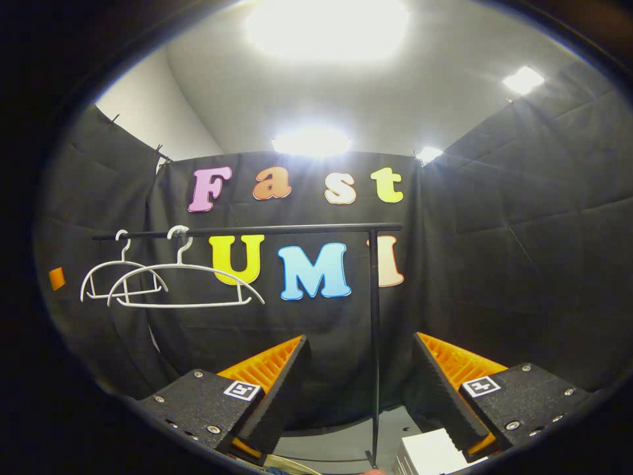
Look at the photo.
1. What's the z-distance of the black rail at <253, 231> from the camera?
396 millimeters
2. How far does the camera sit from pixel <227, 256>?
1132 millimeters
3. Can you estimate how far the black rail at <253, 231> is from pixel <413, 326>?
1050 millimeters
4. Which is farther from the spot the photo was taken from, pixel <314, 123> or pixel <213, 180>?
pixel <314, 123>
